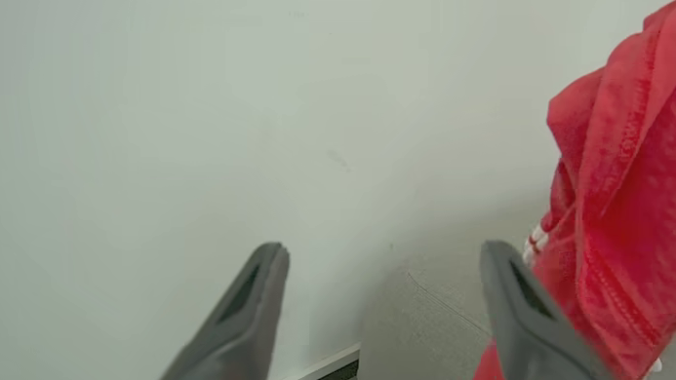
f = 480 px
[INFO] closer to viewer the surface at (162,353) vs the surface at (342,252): The surface at (162,353).
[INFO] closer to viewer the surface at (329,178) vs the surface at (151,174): The surface at (151,174).
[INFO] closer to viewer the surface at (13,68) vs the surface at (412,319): The surface at (13,68).
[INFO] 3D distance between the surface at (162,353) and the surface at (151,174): 24.1 cm.
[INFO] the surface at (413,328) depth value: 57.8 cm.
